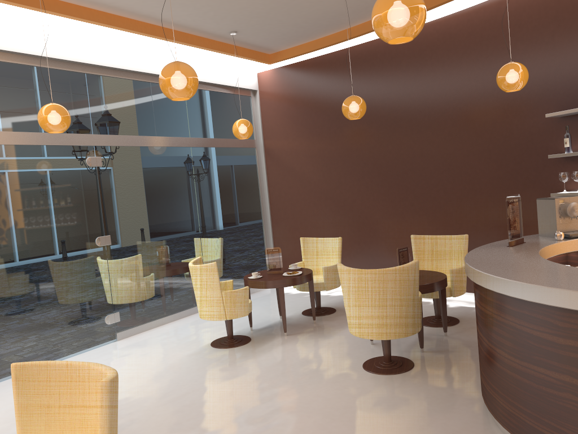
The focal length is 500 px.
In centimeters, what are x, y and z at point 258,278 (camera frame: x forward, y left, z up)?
(611, 38, -75)

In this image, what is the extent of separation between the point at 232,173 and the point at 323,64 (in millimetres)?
2289

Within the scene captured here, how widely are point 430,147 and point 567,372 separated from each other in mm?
4702

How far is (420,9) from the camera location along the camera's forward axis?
8.70ft

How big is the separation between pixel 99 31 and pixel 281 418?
5.02m

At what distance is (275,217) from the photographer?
8.91m

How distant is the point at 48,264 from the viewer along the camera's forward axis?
574cm

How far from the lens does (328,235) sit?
8.28m

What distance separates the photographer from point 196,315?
24.3ft

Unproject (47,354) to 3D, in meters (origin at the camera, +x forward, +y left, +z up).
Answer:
(5.69, 2.74, -1.56)

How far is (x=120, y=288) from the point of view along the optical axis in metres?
6.50

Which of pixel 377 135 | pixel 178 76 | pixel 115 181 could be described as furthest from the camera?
pixel 377 135

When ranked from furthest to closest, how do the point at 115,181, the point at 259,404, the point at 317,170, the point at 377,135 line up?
1. the point at 317,170
2. the point at 377,135
3. the point at 115,181
4. the point at 259,404

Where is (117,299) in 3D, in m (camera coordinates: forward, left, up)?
(6.45, 2.21, -1.06)

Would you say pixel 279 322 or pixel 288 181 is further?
pixel 288 181

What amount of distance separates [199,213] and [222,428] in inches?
171

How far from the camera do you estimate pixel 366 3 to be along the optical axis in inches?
253

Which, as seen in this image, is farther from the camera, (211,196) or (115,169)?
(211,196)

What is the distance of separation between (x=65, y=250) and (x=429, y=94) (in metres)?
5.13

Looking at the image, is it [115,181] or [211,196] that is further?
[211,196]

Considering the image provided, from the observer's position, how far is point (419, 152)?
7.10 m

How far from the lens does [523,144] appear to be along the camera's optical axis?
598 cm

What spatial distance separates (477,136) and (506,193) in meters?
0.83
